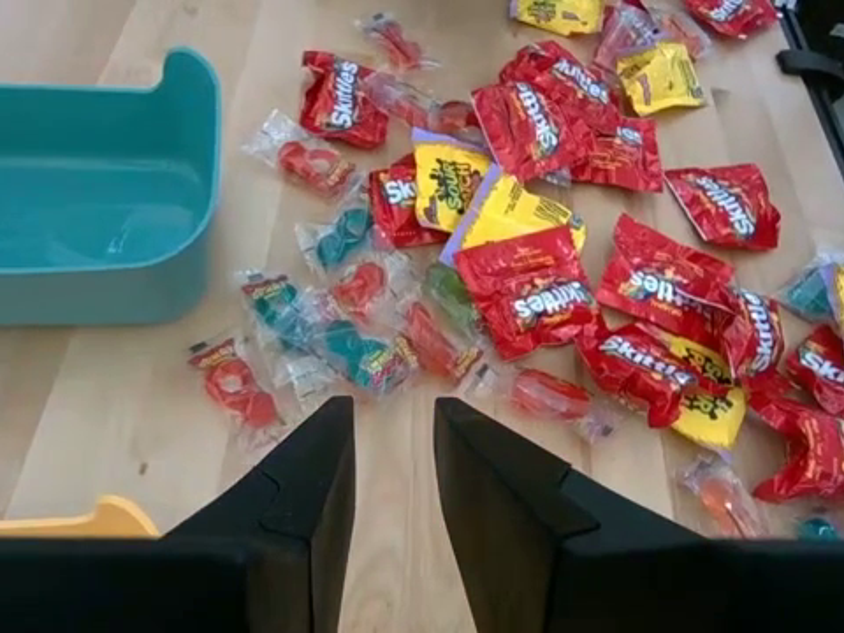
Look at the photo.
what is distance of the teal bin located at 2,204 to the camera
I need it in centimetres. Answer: 34 centimetres
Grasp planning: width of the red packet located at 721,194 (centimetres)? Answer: 6 centimetres
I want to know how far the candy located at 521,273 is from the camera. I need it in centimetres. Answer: 34 centimetres
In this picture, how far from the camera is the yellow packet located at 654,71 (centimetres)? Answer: 44 centimetres
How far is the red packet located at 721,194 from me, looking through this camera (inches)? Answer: 16 inches
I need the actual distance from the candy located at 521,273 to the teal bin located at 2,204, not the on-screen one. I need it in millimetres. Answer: 311 millimetres
